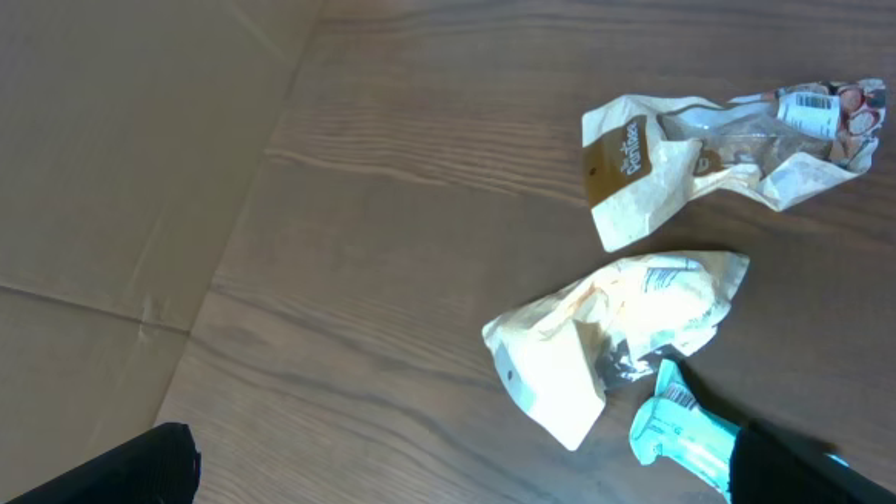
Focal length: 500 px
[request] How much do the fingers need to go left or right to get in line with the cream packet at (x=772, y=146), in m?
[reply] Close to 0.252 meters to the right.
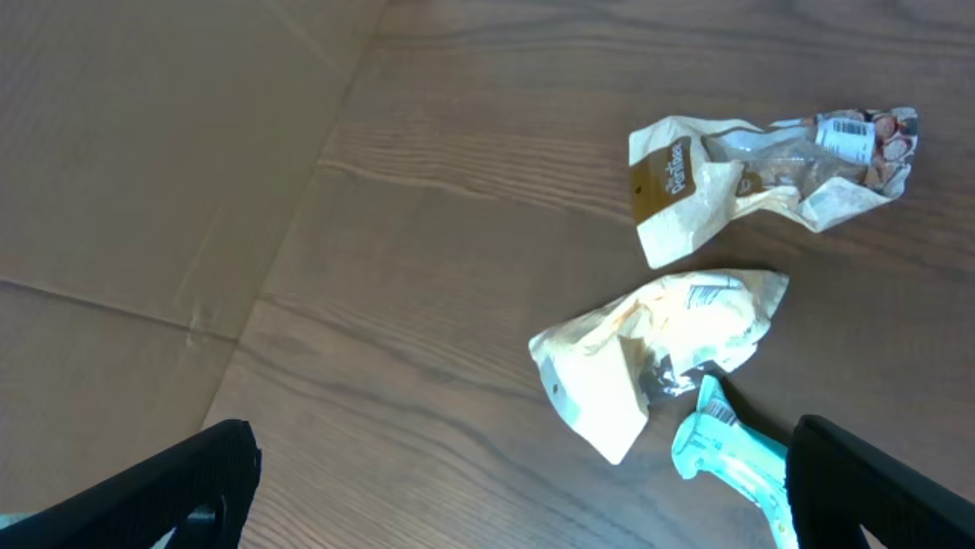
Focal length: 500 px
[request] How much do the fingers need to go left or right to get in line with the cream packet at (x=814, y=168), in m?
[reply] Close to 0.247 meters to the right.
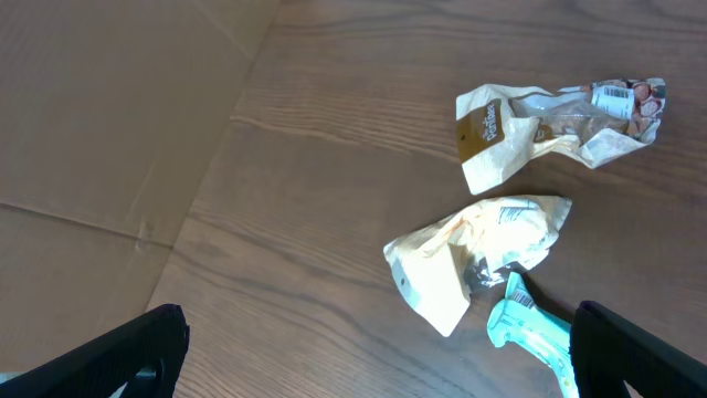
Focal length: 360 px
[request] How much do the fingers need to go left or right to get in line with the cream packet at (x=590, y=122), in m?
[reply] Close to 0.247 meters to the right.
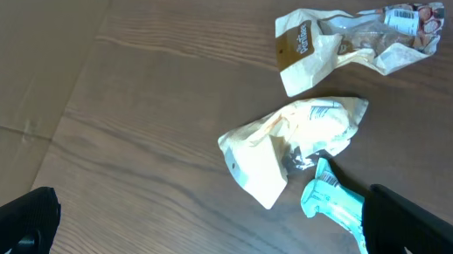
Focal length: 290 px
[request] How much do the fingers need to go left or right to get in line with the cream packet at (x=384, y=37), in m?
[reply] Close to 0.252 meters to the right.
